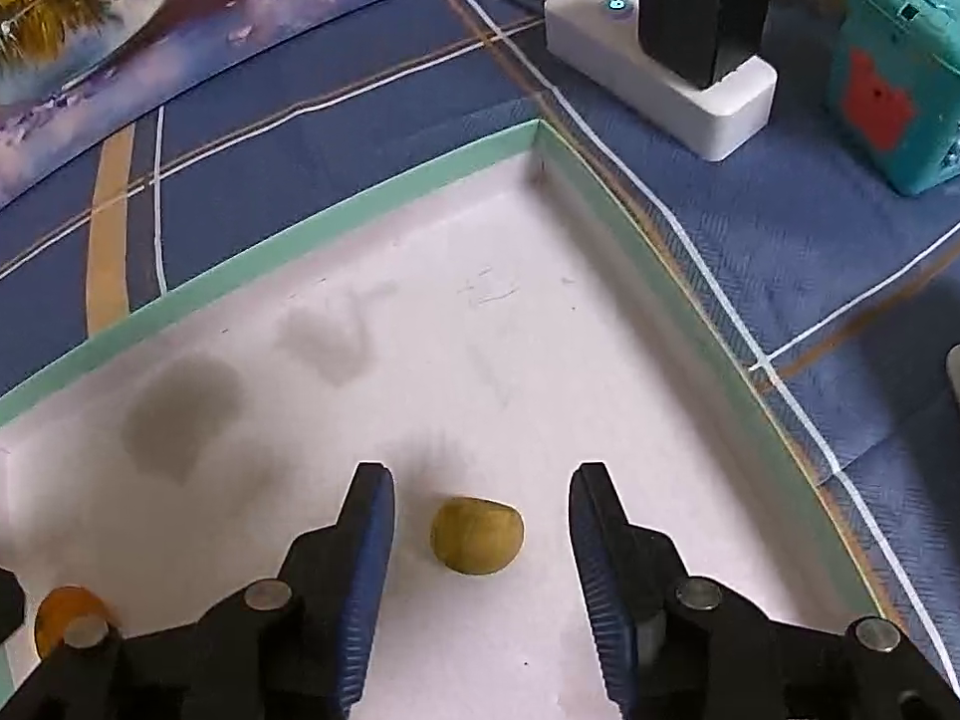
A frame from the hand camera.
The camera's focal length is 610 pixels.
In this photo, the way the teal toy box seen at x=935, y=64 must go, left or right, to reach the white tray seen at x=476, y=325 is left.
Horizontal move in the image needed to bring the teal toy box seen at x=935, y=64 to the wrinkled yellow-brown fruit seen at x=476, y=536: left.
Vertical direction in the photo, the white tray seen at x=476, y=325 to the wrinkled yellow-brown fruit seen at x=476, y=536: down.
Toward the white tray seen at x=476, y=325, the teal toy box seen at x=935, y=64 must move in the image in this vertical direction: down.
